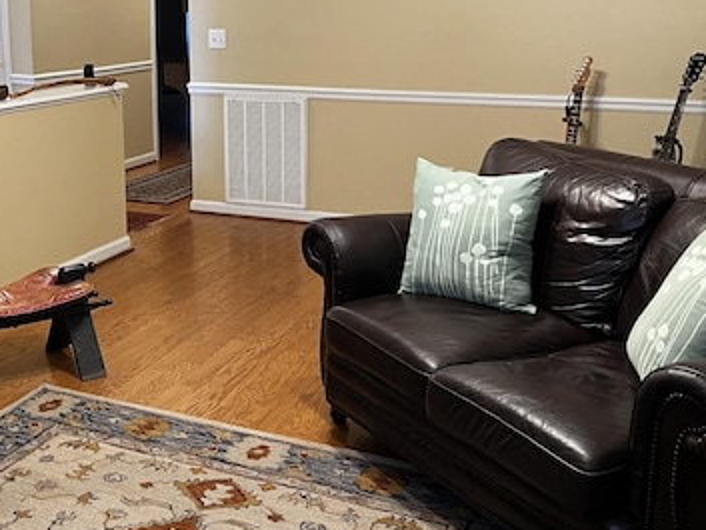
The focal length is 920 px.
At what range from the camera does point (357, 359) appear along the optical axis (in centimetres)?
275

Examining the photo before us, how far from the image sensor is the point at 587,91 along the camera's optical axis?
5.01 m

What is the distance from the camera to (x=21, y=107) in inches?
153

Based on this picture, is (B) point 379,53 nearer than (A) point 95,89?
No

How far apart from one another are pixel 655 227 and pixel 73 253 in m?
2.84

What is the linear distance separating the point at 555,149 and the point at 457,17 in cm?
217

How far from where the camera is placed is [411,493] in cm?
267

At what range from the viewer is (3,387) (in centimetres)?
324

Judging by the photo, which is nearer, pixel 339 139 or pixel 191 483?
pixel 191 483

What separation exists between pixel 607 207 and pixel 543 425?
0.88 m

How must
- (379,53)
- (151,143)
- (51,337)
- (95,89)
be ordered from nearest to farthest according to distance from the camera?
(51,337)
(95,89)
(379,53)
(151,143)

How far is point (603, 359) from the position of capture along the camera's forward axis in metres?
2.52

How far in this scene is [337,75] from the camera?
5.40m

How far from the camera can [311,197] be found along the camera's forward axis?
18.6 ft

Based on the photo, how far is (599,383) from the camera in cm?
234

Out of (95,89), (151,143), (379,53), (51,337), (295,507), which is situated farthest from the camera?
(151,143)

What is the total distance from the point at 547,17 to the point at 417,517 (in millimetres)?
3246

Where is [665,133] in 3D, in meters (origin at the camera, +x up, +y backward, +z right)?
(0.69, -4.93, 1.61)

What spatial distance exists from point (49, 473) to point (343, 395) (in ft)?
2.98

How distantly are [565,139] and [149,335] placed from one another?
258 cm

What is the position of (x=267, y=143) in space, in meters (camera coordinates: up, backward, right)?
(0.76, -5.63, -0.53)

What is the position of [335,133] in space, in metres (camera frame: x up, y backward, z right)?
(0.79, -5.49, -0.11)

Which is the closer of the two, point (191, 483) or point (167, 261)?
point (191, 483)
